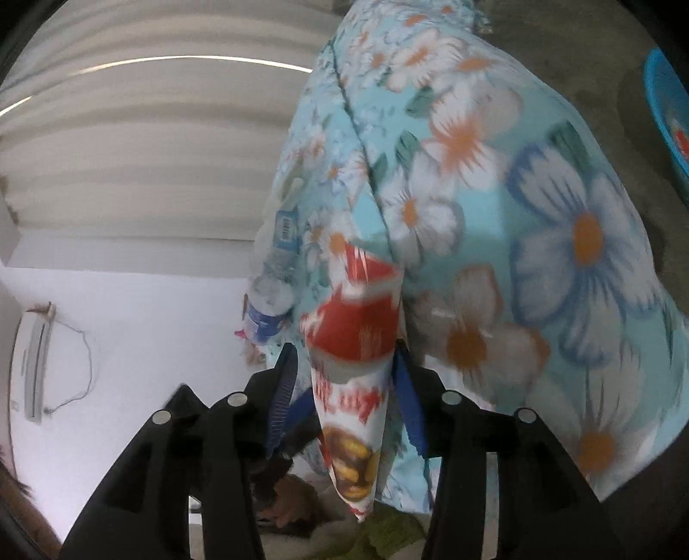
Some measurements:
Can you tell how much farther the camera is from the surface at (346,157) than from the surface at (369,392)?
10.2 centimetres
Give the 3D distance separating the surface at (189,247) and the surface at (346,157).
149.6 centimetres
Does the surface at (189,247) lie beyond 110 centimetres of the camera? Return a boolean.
true
